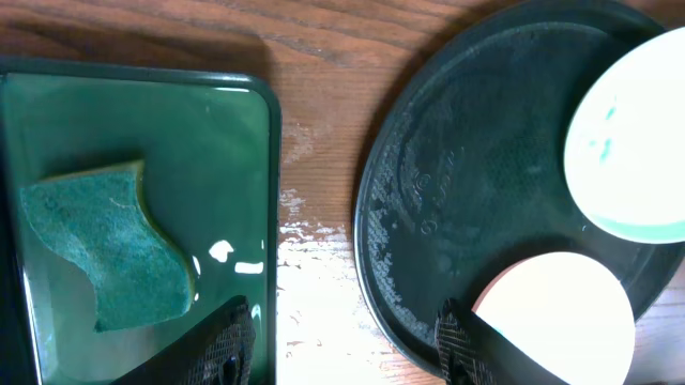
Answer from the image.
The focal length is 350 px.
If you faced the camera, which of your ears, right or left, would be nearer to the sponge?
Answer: Right
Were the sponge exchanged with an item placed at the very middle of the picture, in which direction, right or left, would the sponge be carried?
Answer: Right
